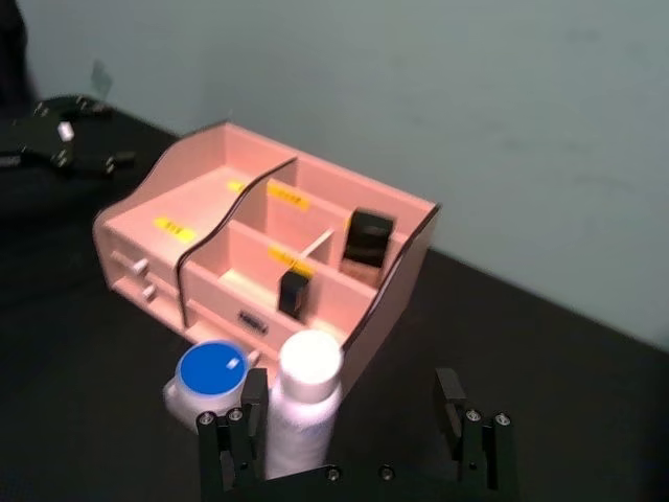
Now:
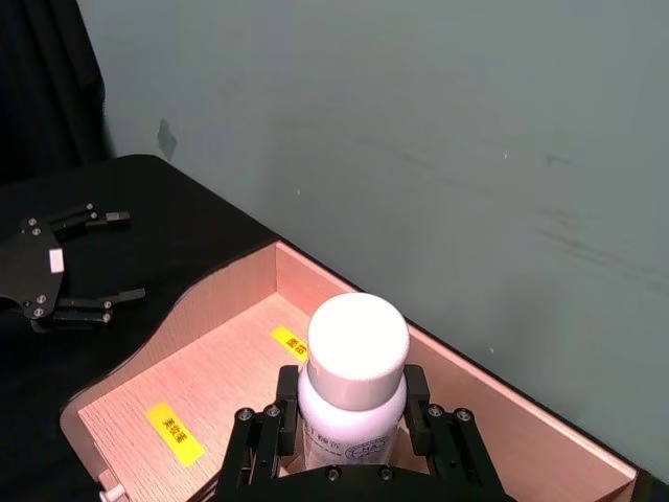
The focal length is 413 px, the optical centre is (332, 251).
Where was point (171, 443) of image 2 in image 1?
[173, 233]
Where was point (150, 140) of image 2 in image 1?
[82, 81]
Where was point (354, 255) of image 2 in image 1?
hidden
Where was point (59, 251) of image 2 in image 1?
[68, 123]
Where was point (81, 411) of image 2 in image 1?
[107, 221]
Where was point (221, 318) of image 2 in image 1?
[190, 176]
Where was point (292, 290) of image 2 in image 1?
[237, 160]
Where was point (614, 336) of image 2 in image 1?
[443, 179]
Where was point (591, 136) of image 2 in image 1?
[417, 47]
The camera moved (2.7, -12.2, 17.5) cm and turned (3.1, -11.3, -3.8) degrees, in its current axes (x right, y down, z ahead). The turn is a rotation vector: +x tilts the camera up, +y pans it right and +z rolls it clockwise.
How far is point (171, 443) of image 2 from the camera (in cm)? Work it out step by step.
In image 1: (173, 233)
Lens distortion: small
Corrected for the turn = (173, 233) rotated by (-3.1, 11.3, 3.8) degrees = (262, 248)
Disparity in y = 248 - 443 = -195 px
Pixels from centre = 248 - 251 = -3 px
Depth = (focal length * move down - pixels from centre * move ahead) / disparity = (413 * (-12.2) - (-3) * 17.5) / (-195) = (-5038.6 - (-52.5)) / (-195) = -4986.1 / (-195) = 25.6 cm
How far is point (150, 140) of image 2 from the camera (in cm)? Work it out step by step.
In image 1: (82, 81)
Lens distortion: small
Corrected for the turn = (82, 81) rotated by (-3.1, 11.3, 3.8) degrees = (196, 108)
Disparity in x = 196 - 150 = 46 px
Pixels from centre = 196 - 332 = -136 px
Depth = (focal length * move right - pixels from centre * move ahead) / disparity = (413 * 2.7 - (-136) * 17.5) / 46 = (1115.1 - (-2380)) / 46 = 3495.1 / 46 = 76.0 cm
